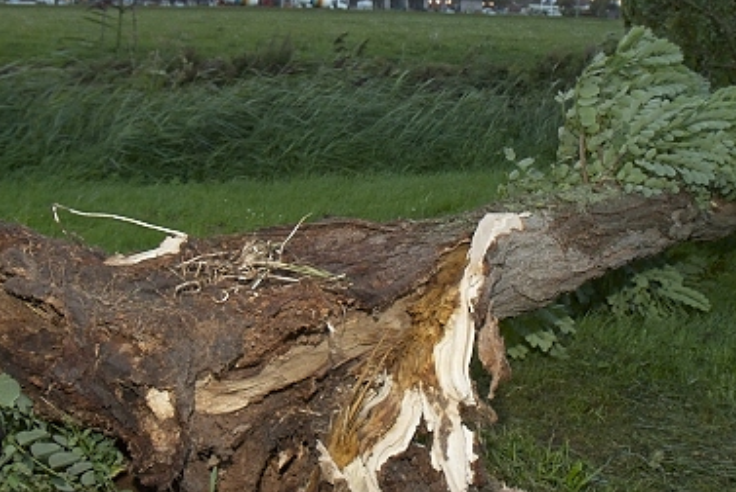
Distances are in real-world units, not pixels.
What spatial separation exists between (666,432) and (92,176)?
6.10m

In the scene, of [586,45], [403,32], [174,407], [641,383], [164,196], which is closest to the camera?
[174,407]

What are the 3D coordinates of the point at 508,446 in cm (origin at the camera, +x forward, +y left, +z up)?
(479, -63, -89)

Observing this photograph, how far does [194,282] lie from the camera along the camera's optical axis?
12.5 feet

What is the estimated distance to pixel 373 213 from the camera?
313 inches

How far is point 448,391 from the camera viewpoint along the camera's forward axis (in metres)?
4.22

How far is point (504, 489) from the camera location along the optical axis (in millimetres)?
4302

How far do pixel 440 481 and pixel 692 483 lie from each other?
123 cm

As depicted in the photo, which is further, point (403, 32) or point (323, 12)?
point (323, 12)

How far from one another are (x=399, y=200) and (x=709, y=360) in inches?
128

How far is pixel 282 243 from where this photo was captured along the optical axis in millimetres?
4215

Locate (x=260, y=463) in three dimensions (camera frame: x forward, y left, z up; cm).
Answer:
(363, 36, -72)

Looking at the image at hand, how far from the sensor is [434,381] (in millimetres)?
4211

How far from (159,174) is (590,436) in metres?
5.81

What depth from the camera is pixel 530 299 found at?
5.06m

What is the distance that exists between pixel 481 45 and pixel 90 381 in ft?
55.3

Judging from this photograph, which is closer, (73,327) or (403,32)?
(73,327)

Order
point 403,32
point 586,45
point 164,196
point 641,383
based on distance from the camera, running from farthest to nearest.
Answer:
1. point 403,32
2. point 586,45
3. point 164,196
4. point 641,383

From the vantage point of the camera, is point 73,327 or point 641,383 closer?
point 73,327

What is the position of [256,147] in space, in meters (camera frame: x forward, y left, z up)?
(10.28, 1.07, 0.95)

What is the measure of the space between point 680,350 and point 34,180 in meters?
5.80

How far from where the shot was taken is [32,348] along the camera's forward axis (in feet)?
12.0

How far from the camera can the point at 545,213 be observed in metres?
5.03
